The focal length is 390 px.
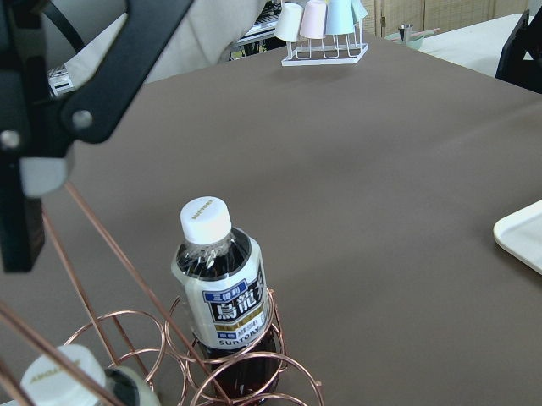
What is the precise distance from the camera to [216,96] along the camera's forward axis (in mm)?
1050

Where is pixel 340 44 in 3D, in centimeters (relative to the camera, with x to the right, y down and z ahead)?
(20.8, -48.3, 120.0)

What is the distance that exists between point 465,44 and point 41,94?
1.507 m

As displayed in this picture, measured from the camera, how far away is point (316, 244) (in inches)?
20.33

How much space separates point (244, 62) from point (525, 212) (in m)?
1.002

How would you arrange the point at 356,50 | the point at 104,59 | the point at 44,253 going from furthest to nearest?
the point at 356,50
the point at 44,253
the point at 104,59

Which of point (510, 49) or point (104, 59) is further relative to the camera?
point (510, 49)

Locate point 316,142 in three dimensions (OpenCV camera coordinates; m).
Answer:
(0.084, -0.113, 0.745)

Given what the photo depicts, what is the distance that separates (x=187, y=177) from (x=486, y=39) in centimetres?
119.9

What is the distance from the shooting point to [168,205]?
656 mm

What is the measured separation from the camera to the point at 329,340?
399mm

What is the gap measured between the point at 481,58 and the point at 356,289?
1.087 metres

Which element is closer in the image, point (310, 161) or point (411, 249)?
point (411, 249)

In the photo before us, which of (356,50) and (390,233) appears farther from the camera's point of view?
(356,50)

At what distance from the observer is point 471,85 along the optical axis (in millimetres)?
828

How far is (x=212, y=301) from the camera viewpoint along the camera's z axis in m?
0.256

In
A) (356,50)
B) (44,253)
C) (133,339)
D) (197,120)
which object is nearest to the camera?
(133,339)

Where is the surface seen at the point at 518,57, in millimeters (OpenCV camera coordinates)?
(543, -319, 858)

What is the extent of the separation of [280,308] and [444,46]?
1267mm

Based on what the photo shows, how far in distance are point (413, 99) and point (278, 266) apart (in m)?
0.531

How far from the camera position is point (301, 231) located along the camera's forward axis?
0.544 meters

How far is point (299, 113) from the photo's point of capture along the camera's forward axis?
0.867 m

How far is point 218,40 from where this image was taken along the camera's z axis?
1.782 meters
